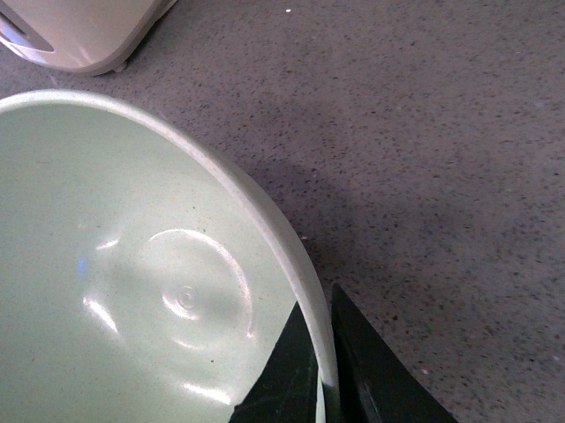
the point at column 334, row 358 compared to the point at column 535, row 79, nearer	The point at column 334, row 358.
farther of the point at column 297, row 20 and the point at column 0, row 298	The point at column 297, row 20.
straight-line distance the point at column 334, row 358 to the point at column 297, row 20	28.4 centimeters.
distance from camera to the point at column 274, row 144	25.0 centimeters.
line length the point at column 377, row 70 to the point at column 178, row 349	22.0 centimeters.
